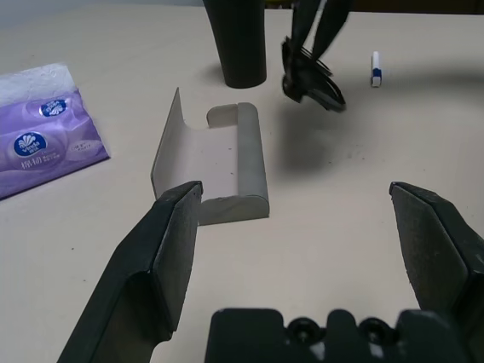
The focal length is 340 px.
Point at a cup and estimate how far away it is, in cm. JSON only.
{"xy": [235, 8], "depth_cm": 38.5}
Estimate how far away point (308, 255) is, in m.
0.233
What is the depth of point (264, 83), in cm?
46.7
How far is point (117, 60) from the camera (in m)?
0.610
